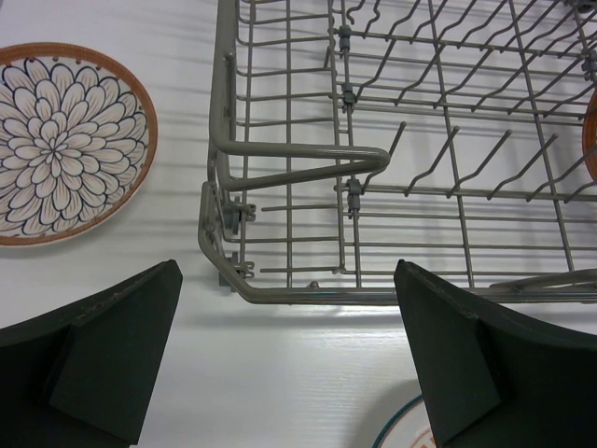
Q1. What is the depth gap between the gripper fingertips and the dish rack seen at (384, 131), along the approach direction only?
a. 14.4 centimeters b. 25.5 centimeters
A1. b

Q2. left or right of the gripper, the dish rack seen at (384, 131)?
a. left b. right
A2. b

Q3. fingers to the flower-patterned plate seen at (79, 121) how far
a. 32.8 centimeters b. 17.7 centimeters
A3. a

